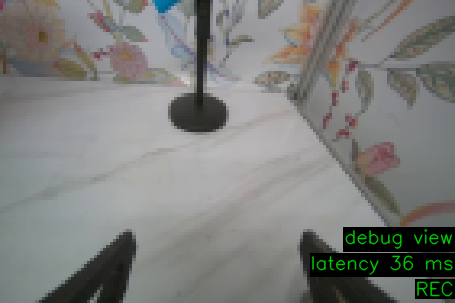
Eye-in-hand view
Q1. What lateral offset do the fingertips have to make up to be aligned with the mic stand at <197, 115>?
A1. My estimate is 3.0 centimetres to the left.

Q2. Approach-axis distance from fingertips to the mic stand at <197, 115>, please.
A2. Roughly 23.4 centimetres ahead of the tips.

